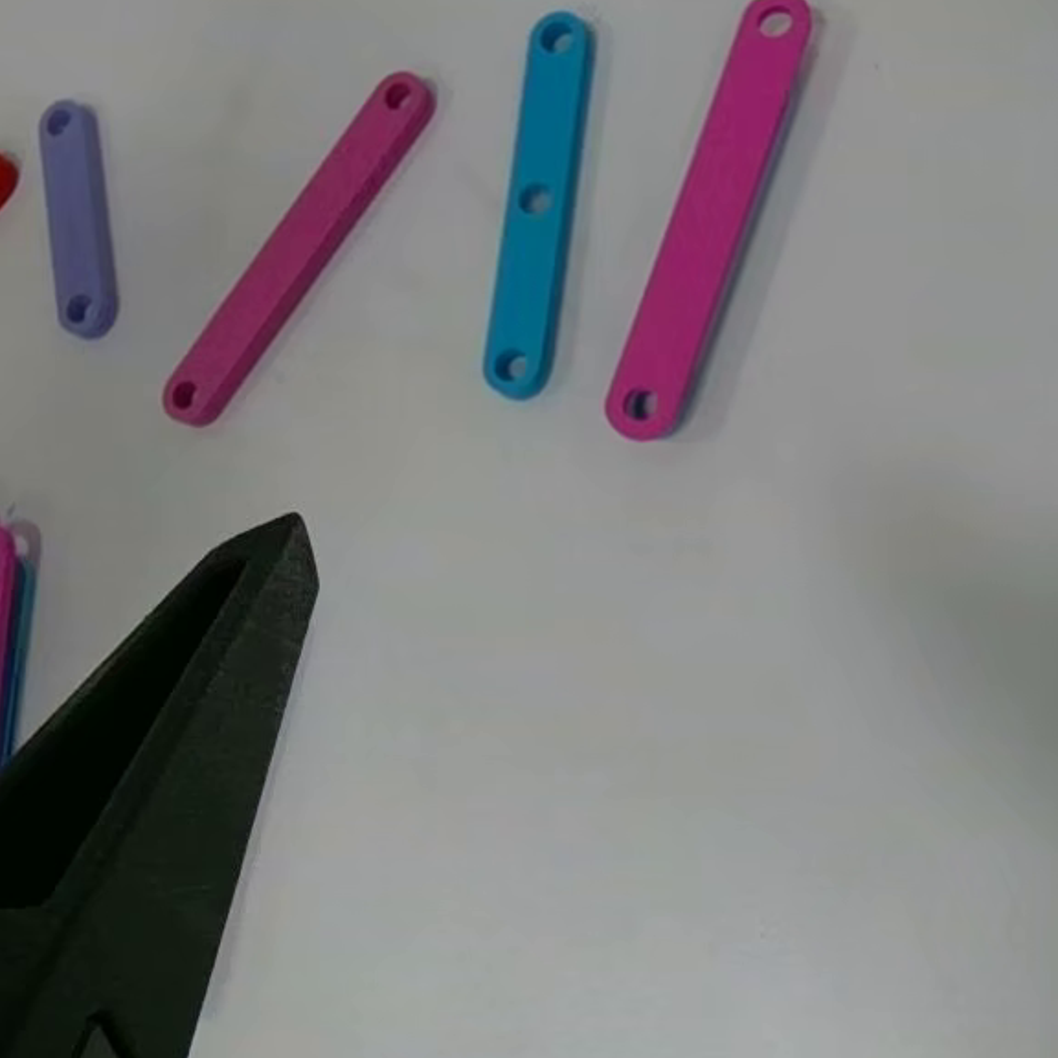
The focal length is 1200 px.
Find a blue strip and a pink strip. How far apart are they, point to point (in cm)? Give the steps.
Blue strip: at (546, 168), depth ~ 34.5 cm
Pink strip: at (399, 109), depth ~ 36.3 cm
Offset in the image plane ~ 5.3 cm
Depth offset = 36.3 - 34.5 = 1.8 cm
Total distance = sqrt(offset in the image plane**2 + depth offset**2) = sqrt(5.3**2 + 1.8**2) = 5.6 cm
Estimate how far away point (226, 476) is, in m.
0.366
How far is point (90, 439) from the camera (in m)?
0.384
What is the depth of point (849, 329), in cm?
31.8
